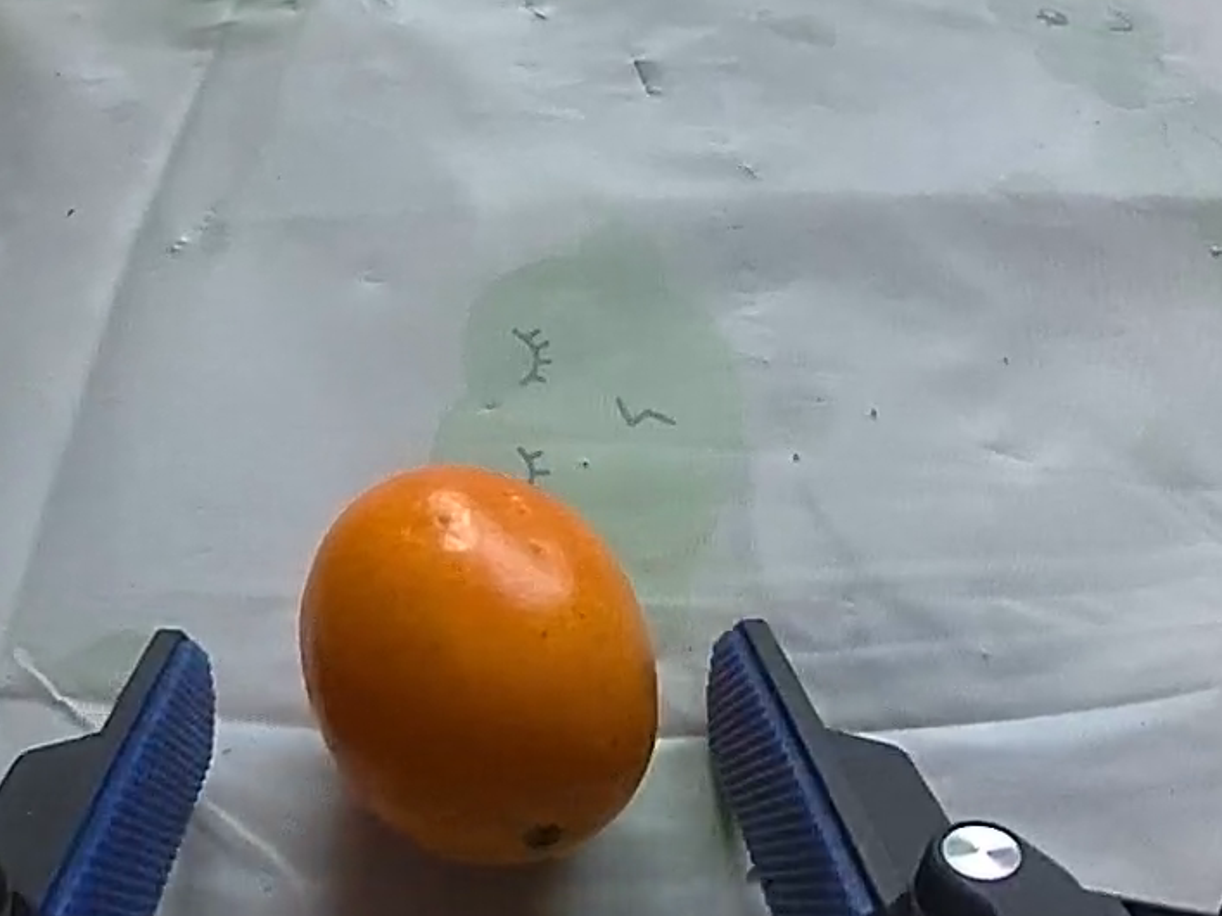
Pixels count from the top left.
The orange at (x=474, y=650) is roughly 3.5 cm across.
